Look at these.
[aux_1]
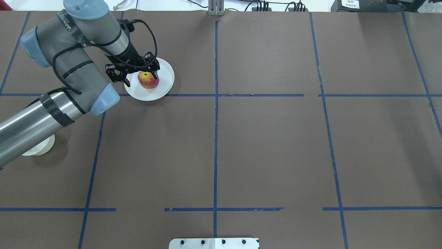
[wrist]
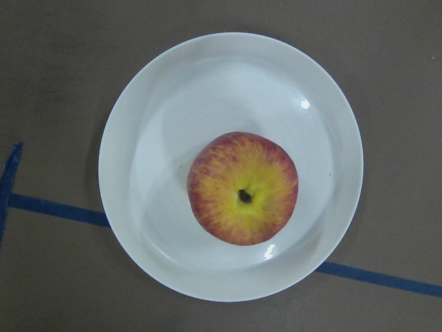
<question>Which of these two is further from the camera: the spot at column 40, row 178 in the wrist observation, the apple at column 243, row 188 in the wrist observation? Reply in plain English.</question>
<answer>The spot at column 40, row 178 in the wrist observation is farther.</answer>
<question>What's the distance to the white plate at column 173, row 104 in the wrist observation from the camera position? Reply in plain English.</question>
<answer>About 22.4 cm from the camera.</answer>
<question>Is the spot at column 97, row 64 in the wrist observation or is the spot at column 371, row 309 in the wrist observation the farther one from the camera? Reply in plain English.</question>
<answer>The spot at column 371, row 309 in the wrist observation is further away.</answer>
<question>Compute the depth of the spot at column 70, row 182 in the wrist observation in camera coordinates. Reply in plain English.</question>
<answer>It's 22.7 cm away.</answer>
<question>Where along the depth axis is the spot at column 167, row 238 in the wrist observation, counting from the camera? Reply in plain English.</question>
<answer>It's roughly 22.8 cm from the lens.</answer>
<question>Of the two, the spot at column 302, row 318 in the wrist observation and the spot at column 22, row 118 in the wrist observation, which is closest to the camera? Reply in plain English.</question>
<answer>The spot at column 22, row 118 in the wrist observation sits closer.</answer>
